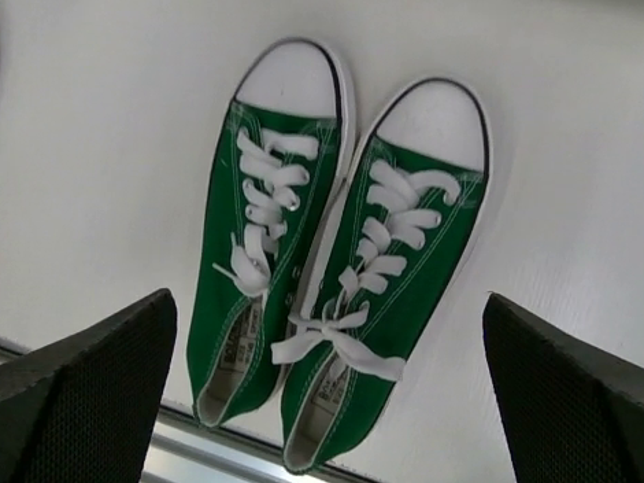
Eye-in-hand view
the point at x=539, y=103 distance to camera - 358mm
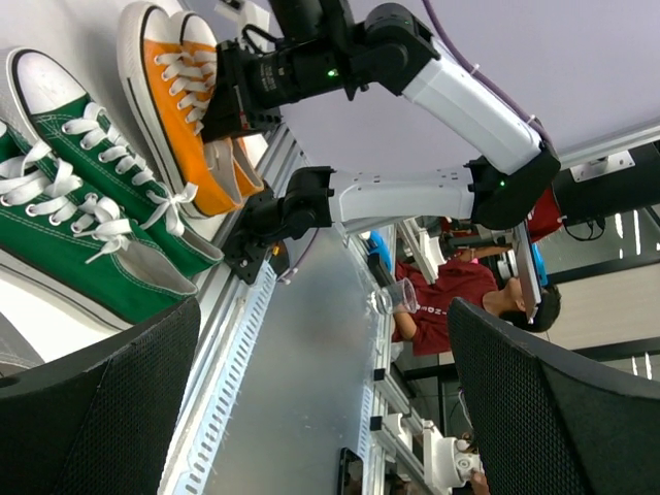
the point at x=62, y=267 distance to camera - 327mm
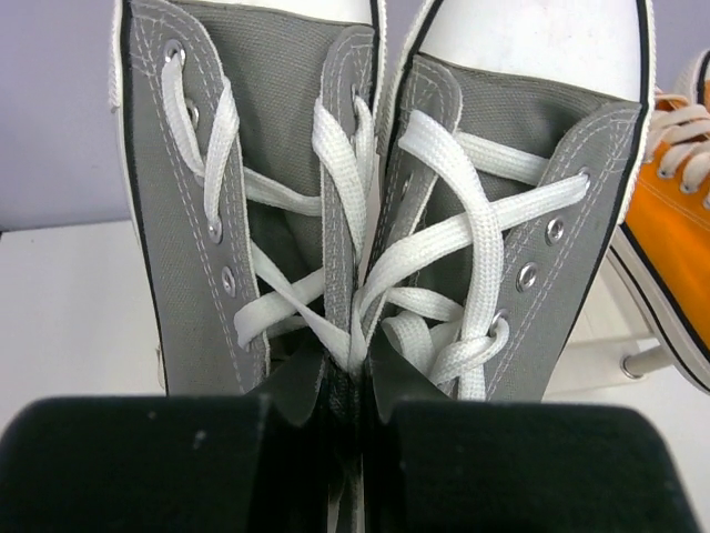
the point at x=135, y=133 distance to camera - 129mm
